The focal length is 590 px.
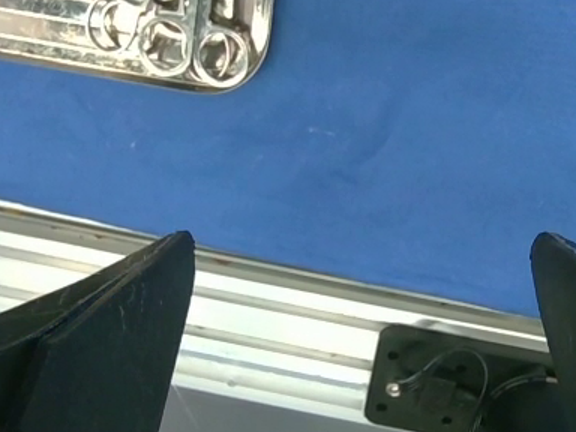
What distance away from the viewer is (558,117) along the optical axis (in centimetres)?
26.8

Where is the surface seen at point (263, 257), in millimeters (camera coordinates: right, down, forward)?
(-13, 23, 341)

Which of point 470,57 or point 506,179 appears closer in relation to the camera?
point 470,57

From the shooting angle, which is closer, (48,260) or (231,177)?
(231,177)

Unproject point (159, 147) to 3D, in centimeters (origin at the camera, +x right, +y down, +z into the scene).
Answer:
(-6.7, -3.7, 32.5)

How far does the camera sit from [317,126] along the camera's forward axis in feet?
0.98

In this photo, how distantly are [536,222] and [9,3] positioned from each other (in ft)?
0.95

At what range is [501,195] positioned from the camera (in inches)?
11.51

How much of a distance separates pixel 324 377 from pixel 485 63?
214 mm

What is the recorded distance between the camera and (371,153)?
0.979ft

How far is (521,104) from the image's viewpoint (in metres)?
0.27

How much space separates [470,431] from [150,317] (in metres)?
0.28

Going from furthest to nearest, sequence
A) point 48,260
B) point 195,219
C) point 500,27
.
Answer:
point 48,260, point 195,219, point 500,27

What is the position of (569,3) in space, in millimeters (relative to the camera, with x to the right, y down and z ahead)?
(125, -95, 244)

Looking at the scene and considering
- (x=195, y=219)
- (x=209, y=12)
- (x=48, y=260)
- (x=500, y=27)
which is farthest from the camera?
(x=48, y=260)

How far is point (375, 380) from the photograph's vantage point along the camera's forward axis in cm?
35.3

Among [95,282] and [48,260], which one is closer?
[95,282]

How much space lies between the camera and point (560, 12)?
24.6 centimetres

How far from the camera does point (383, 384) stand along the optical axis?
1.162 ft

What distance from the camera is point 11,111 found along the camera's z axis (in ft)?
1.10

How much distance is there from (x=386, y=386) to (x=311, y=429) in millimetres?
68

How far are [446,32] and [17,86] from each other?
0.23 meters

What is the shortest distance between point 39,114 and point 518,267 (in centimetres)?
27.0
